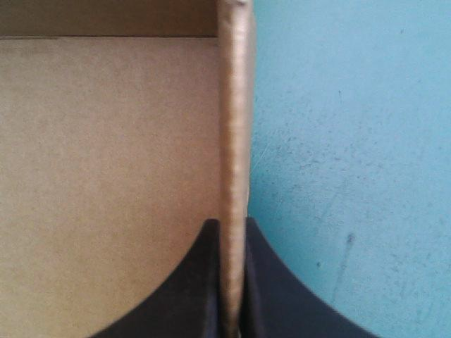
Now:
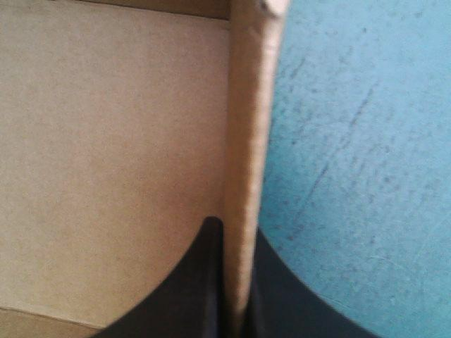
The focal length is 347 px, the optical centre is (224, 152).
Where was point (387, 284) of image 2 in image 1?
hidden
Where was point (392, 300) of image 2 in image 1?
hidden
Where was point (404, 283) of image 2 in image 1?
hidden
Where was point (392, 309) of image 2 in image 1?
hidden
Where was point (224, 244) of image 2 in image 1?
on the gripper
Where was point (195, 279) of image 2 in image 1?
on the gripper
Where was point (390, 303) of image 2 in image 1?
hidden
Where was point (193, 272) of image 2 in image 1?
on the gripper
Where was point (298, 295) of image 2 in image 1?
on the gripper
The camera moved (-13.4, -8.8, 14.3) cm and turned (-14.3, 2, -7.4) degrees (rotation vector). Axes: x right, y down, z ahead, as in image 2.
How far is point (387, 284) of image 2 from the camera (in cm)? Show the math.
In image 1: hidden, so can't triangulate
Estimated depth ≈ 21.4 cm
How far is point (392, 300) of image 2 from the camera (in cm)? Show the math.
In image 1: hidden, so can't triangulate
Estimated depth ≈ 21.4 cm
